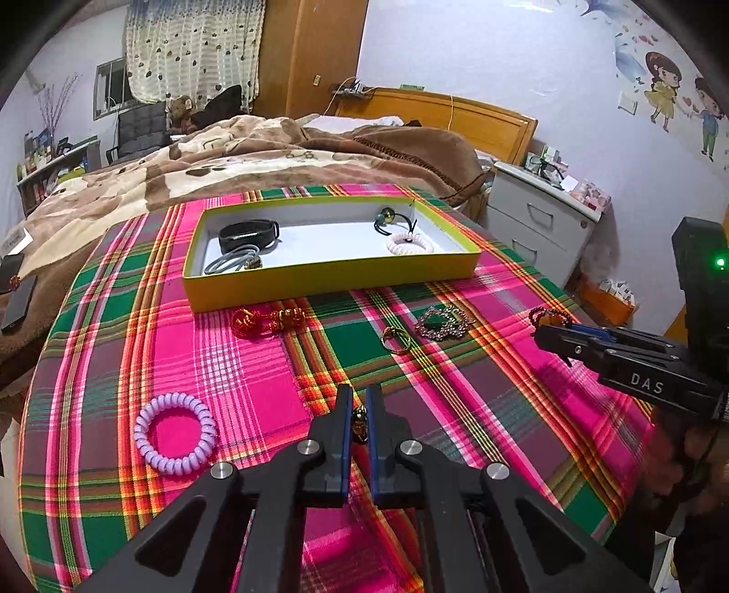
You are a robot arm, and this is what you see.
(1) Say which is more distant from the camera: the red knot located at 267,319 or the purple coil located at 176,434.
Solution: the red knot
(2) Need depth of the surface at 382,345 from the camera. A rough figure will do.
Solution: 20 cm
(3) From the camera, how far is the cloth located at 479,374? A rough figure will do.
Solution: 19 cm
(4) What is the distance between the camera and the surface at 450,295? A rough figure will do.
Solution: 26 cm
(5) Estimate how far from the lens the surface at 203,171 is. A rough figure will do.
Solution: 65 cm
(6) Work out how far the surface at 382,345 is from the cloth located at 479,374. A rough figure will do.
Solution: 8 cm
